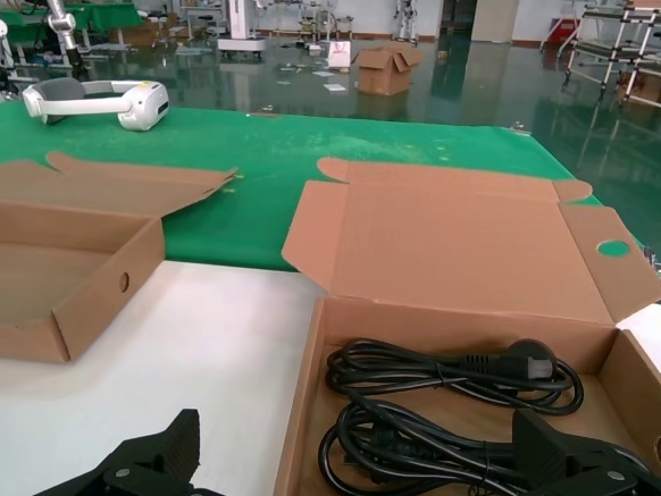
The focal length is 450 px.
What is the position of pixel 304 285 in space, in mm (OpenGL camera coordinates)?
(-27, -39, -469)

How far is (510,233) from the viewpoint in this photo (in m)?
0.45

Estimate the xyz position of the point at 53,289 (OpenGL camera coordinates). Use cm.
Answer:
(-27.9, -4.2, -44.6)

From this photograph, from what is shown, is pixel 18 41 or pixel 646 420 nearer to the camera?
pixel 646 420

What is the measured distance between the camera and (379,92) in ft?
12.74

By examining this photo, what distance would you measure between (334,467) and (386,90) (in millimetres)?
3837

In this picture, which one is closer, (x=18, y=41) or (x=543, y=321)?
(x=543, y=321)

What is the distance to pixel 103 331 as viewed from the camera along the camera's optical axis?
39.5cm

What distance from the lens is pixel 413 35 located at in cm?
609.0

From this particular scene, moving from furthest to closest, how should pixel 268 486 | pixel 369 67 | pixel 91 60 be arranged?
1. pixel 91 60
2. pixel 369 67
3. pixel 268 486

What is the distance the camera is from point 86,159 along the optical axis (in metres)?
0.72

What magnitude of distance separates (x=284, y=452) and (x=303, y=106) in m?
3.81

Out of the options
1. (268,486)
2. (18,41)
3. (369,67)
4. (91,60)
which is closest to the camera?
(268,486)

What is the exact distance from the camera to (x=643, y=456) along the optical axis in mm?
306

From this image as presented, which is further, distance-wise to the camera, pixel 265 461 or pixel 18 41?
pixel 18 41

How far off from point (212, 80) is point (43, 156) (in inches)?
165.54

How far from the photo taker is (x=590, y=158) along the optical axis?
116.74 inches

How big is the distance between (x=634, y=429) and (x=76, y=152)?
83.0cm

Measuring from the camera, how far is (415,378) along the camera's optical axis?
0.34 m

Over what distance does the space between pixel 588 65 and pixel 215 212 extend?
18.634ft

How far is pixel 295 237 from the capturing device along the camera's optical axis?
0.41m

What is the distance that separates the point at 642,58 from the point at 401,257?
13.891 ft

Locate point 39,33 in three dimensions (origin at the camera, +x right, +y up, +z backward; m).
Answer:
(-3.095, 2.282, -4.649)
